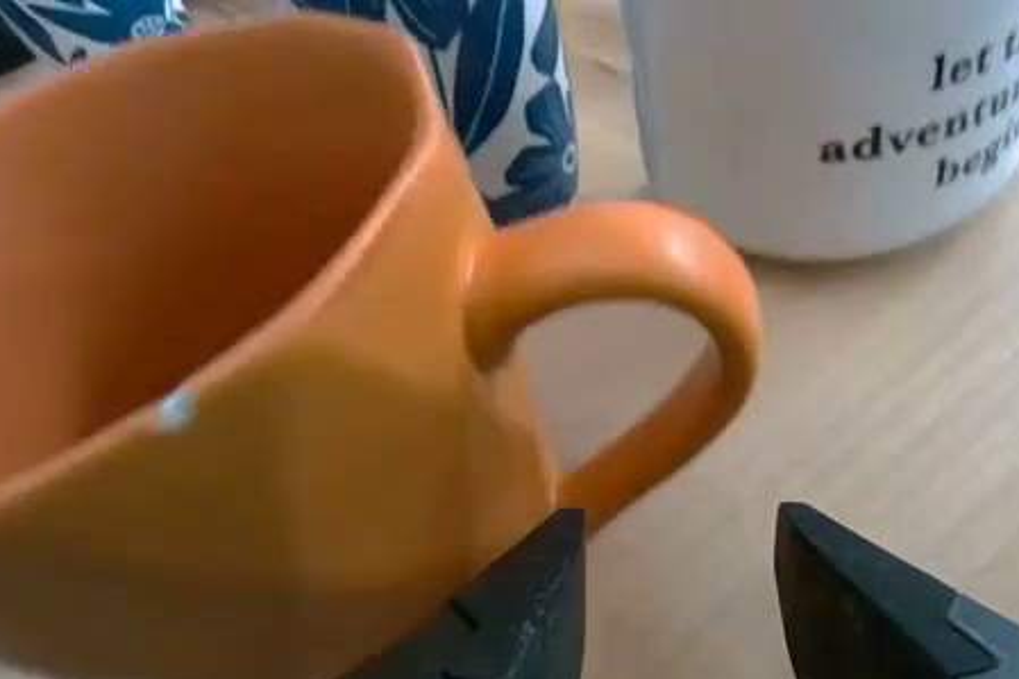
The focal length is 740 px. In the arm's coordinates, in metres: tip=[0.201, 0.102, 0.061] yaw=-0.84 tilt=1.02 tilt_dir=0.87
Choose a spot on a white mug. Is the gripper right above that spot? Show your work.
White mug: pixel (834, 110)
Where the gripper would land: (714, 627)
Error right in the picture ≈ 0.036 m
Error up in the picture ≈ 0.087 m
Picture right, in the arm's axes = (cos(yaw), sin(yaw)) = (cos(-0.84), sin(-0.84)) = (0.667, -0.745)
Picture up, in the arm's axes = (-sin(yaw), cos(yaw)) = (0.745, 0.667)
Move = error right · picture right + error up · picture up = 0.036 · (0.667, -0.745) + 0.087 · (0.745, 0.667) = (0.089, 0.031) m
Goal = tip + move = (0.201, 0.102) + (0.089, 0.031) = (0.290, 0.133) m
Length of the move = √(0.089² + 0.031²) = 0.094 m
Lined up (within 0.02 m)? 0.094 ≥ 0.02, so no
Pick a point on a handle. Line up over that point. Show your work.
Handle: pixel (591, 253)
Where the gripper would land: (714, 627)
Error right in the picture ≈ -0.004 m
Error up in the picture ≈ 0.013 m
Picture right, in the arm's axes = (cos(yaw), sin(yaw)) = (cos(-0.84), sin(-0.84)) = (0.667, -0.745)
Picture up, in the arm's axes = (-sin(yaw), cos(yaw)) = (0.745, 0.667)
Move = error right · picture right + error up · picture up = -0.004 · (0.667, -0.745) + 0.013 · (0.745, 0.667) = (0.007, 0.012) m
Goal = tip + move = (0.201, 0.102) + (0.007, 0.012) = (0.208, 0.114) m
Length of the move = √(0.007² + 0.012²) = 0.014 m
Already lined up (within 0.02 m)? 0.014 < 0.02, so yes
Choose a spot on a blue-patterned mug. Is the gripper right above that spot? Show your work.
Blue-patterned mug: pixel (491, 42)
Where the gripper would land: (714, 627)
Error right in the picture ≈ -0.051 m
Error up in the picture ≈ 0.174 m
Picture right, in the arm's axes = (cos(yaw), sin(yaw)) = (cos(-0.84), sin(-0.84)) = (0.667, -0.745)
Picture up, in the arm's axes = (-sin(yaw), cos(yaw)) = (0.745, 0.667)
Move = error right · picture right + error up · picture up = -0.051 · (0.667, -0.745) + 0.174 · (0.745, 0.667) = (0.096, 0.154) m
Goal = tip + move = (0.201, 0.102) + (0.096, 0.154) = (0.297, 0.256) m
Length of the move = √(0.096² + 0.154²) = 0.181 m
Lined up (within 0.02 m)? 0.181 ≥ 0.02, so no
